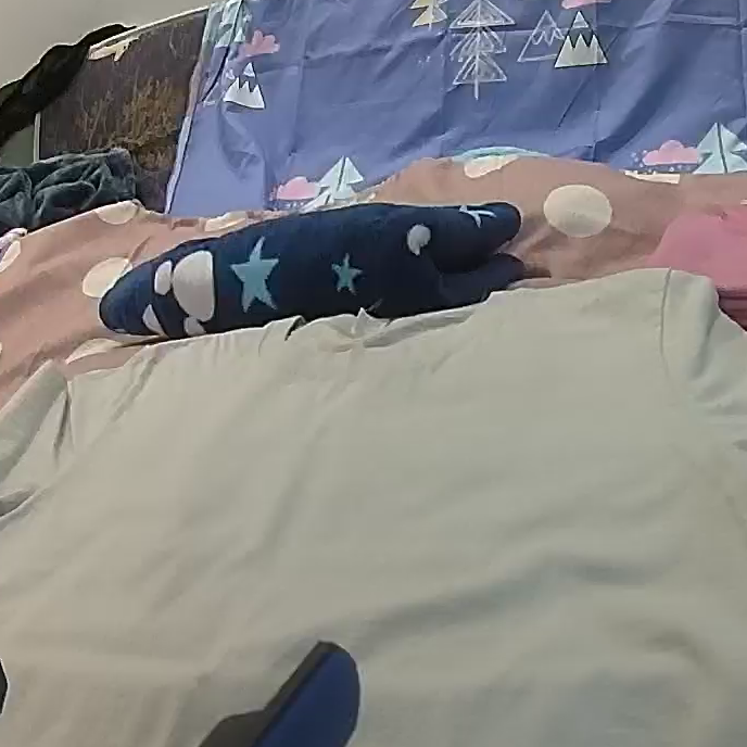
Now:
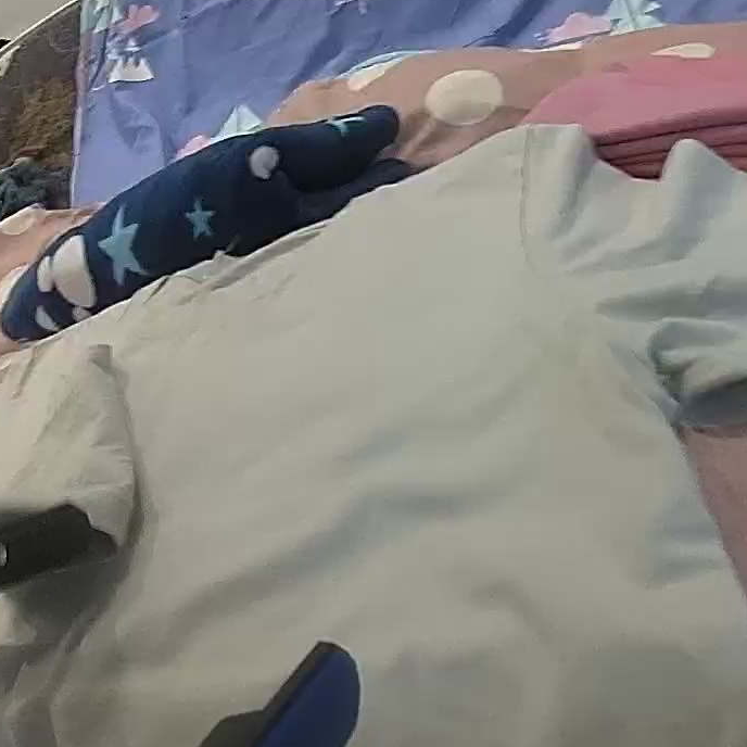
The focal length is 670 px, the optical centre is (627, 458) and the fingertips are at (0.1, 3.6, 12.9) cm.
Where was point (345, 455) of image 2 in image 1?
[517, 524]
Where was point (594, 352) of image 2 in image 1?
[738, 480]
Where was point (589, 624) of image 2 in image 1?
[735, 665]
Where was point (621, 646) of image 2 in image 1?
out of view
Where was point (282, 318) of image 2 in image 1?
[443, 392]
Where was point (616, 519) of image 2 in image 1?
out of view
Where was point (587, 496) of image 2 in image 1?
[734, 582]
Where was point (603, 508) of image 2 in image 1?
[746, 592]
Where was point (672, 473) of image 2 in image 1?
out of view
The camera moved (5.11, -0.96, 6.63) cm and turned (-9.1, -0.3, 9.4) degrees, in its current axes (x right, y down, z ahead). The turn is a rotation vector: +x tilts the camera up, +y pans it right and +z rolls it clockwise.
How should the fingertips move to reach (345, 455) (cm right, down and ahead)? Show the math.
Match in image 1: (517, 524)
Lens distortion: too large to triangulate
Depth by eye ≈ 20.2 cm
Right of the camera ≈ -9.1 cm
Down from the camera ≈ -0.1 cm
From the fingertips = (right, down, depth) - fingertips = (-9.1, -0.1, 20.2) - (0.1, 3.6, 12.9) = (-9.2, -3.7, 7.3) cm
Is that point where the fingertips would close? no
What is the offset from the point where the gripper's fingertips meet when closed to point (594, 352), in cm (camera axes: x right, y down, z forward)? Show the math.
Match in image 1: (738, 480)
Lens distortion: small
With the camera's turn undone = (738, 480) rotated by (9.1, 0.3, -9.4) degrees = (736, 355)
Parallax in x = 736 - 594 = 142 px
Pixels from centre = 736 - 627 = 109 px
Depth = (focal length * move right - pixels from centre * move ahead) / parallax = (670 * 5.11 - 109 * 6.63) / 142 = (3423.7 - 722.67) / 142 = 2701.03 / 142 = 19.0 cm
Right of the camera = (x - centre x) * depth / focal length = (594 - 627) * 19.0 / 670 = -0.9 cm
Down from the camera = (y - centre y) * depth / focal length = (352 - 458) * 19.0 / 670 = -3.0 cm
From the fingertips = (right, down, depth) - fingertips = (-0.9, -3.0, 19.0) - (0.1, 3.6, 12.9) = (-1.0, -6.6, 6.1) cm
Is that point where the fingertips would close? no
